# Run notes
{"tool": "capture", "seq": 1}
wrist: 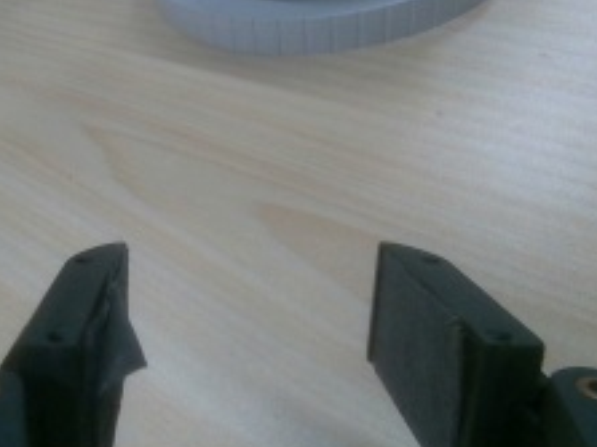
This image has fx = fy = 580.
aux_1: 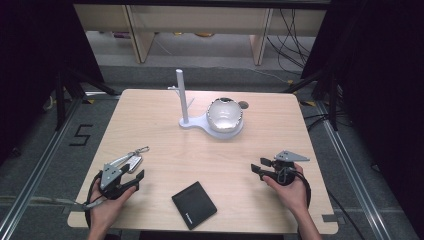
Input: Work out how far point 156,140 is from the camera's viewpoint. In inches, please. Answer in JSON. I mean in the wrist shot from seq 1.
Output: {"result_in": 8.3}
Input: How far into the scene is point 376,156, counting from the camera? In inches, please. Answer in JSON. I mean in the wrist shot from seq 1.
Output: {"result_in": 7.7}
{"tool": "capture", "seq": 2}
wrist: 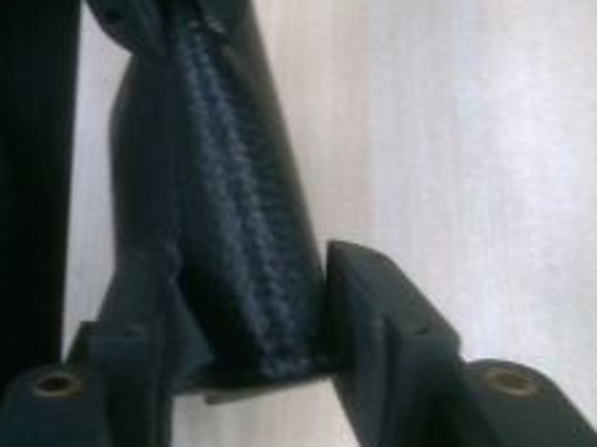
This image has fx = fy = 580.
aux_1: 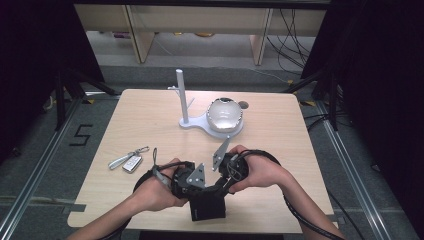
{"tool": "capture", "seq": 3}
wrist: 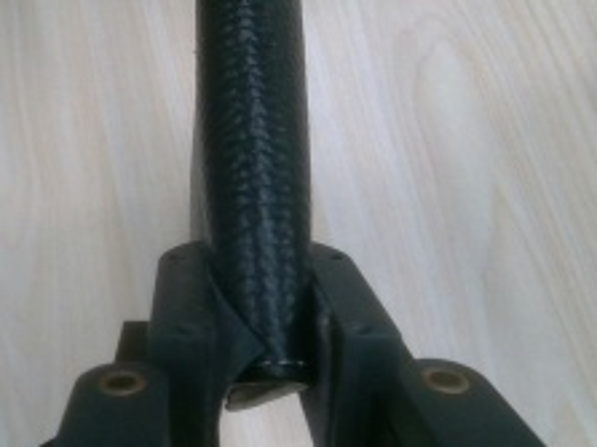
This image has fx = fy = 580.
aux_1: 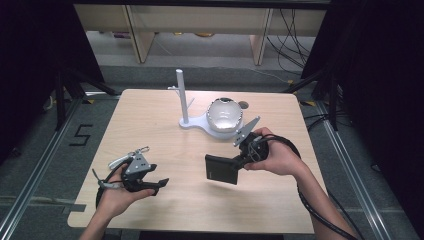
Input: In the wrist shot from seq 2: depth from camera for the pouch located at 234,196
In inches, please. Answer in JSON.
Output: {"result_in": 3.8}
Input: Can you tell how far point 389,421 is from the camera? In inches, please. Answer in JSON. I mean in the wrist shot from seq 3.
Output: {"result_in": 3.1}
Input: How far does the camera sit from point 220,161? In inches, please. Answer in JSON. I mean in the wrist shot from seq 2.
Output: {"result_in": 3.9}
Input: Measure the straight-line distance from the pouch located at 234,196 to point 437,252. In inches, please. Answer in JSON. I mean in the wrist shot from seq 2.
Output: {"result_in": 4.7}
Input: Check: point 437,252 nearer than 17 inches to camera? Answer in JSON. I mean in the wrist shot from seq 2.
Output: {"result": true}
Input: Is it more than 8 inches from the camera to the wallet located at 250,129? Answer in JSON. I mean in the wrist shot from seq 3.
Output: {"result": false}
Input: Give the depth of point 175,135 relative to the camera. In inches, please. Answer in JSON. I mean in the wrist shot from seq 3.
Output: {"result_in": 9.7}
